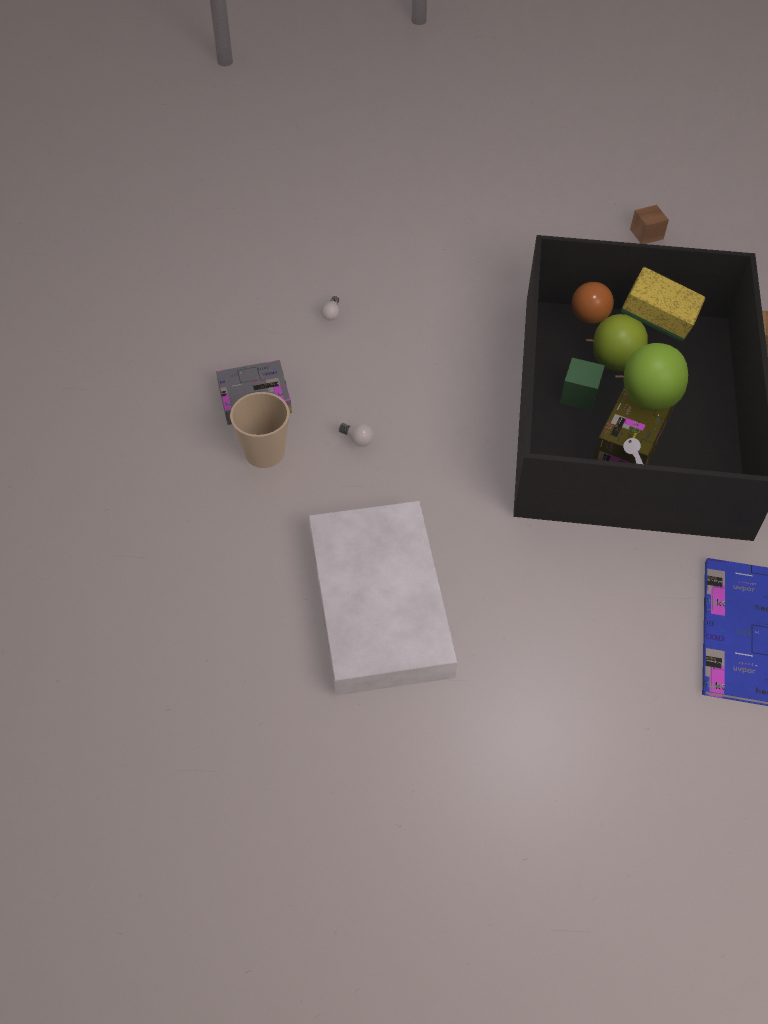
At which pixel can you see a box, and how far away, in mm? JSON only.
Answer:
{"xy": [380, 598], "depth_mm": 1263}

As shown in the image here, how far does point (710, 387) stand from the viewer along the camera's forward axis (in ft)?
4.947

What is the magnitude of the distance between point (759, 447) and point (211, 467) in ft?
2.280

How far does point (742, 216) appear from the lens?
1728 millimetres

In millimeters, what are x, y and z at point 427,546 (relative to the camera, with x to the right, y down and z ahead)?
(52, 41, 1306)

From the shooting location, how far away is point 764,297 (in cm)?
161.9

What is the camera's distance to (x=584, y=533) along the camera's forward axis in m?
1.365

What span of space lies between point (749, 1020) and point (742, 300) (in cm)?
92.4

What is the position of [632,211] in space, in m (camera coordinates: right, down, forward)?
(0.395, -0.478, 1.733)

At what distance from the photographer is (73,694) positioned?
123.0cm

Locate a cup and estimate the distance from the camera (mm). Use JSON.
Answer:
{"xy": [260, 421], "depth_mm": 1429}

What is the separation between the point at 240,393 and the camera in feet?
4.793

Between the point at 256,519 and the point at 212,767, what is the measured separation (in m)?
0.331

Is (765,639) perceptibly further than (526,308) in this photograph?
No

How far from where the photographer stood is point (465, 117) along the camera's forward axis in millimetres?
1877

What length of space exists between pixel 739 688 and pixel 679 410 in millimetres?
422

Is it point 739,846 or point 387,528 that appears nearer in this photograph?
point 739,846

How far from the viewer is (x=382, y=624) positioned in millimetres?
1243

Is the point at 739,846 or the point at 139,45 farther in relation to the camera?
the point at 139,45
